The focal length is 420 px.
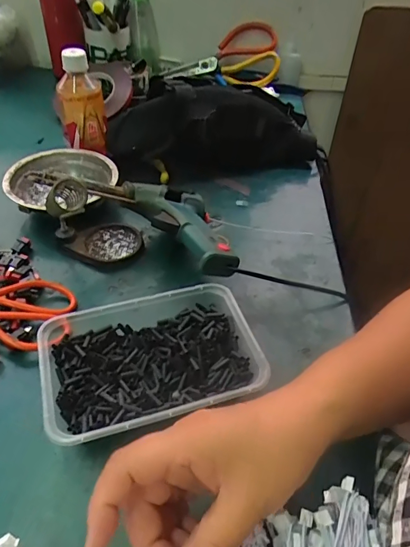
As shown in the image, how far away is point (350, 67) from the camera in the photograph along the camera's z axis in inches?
24.85

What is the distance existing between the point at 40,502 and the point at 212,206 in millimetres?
343

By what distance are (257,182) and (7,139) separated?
1.679 ft

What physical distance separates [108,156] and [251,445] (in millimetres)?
412

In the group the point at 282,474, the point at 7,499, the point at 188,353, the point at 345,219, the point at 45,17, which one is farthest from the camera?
the point at 345,219

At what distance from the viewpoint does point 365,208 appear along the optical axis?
868 millimetres

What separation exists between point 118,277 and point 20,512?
22.3cm

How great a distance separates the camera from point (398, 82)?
717 millimetres

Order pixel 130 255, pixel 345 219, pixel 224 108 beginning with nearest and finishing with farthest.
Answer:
pixel 130 255 → pixel 224 108 → pixel 345 219

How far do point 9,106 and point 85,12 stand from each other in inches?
8.31

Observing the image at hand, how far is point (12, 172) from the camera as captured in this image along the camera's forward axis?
0.493 meters

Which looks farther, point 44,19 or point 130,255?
point 44,19

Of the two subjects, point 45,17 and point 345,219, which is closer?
point 45,17

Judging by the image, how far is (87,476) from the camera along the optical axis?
29.5 cm

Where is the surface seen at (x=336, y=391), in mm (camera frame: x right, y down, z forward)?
(76, 68, 242)

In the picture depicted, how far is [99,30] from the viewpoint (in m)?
0.683

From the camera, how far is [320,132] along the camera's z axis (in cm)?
82.3

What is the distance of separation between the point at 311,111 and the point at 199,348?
1.910 feet

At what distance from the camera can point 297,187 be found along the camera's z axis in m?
0.553

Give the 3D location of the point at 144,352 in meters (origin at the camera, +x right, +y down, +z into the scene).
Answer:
(-0.051, 0.067, 0.355)

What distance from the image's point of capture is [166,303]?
37.3cm

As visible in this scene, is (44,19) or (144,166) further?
(44,19)

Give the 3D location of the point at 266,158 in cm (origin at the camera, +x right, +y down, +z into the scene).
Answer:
(8.4, -15.7, 57.3)
